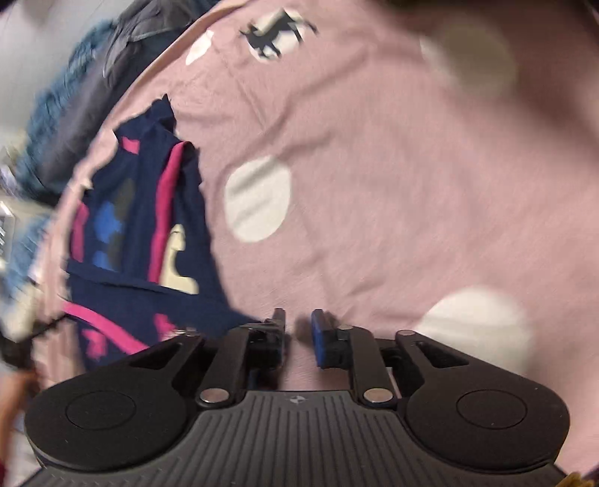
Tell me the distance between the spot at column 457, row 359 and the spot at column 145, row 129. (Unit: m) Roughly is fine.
about 0.39 metres
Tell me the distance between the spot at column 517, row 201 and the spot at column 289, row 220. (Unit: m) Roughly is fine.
about 0.14 metres
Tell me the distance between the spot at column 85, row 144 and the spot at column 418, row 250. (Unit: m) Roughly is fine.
about 1.16 metres
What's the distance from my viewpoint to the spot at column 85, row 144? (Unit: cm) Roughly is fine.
about 78 centimetres
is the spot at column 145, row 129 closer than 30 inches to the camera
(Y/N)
Y
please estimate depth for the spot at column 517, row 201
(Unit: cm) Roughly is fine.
about 11 centimetres
